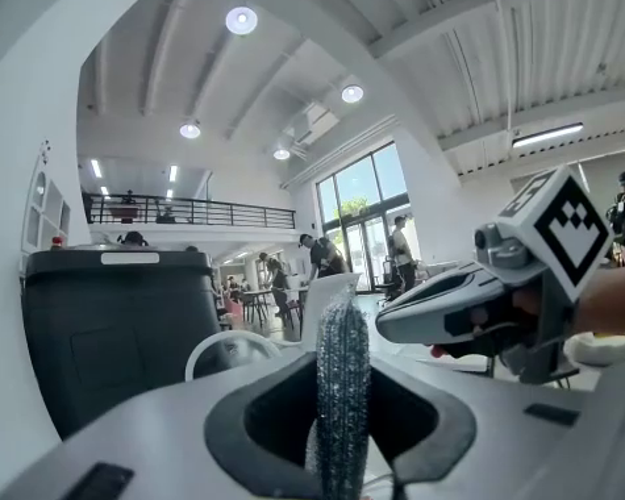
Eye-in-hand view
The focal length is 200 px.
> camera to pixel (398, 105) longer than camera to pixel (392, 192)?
Nope
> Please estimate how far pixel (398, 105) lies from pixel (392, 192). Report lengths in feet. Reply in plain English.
12.4 ft
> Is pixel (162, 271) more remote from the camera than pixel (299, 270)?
Nope
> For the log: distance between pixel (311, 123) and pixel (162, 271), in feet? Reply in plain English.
Around 18.3 ft.
